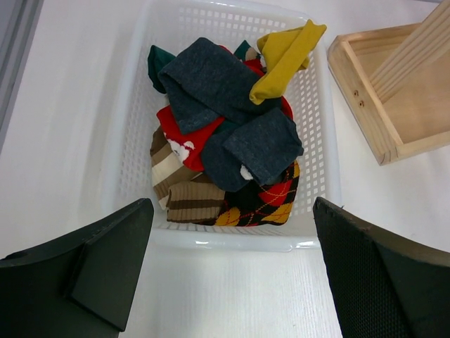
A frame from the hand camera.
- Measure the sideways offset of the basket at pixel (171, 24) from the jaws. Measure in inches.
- Looks like 3.6 inches left.
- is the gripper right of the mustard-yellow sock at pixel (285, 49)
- No
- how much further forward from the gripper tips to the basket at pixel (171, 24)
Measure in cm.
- It's 34.7 centimeters.
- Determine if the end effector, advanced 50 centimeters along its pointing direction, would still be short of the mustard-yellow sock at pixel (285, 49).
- No
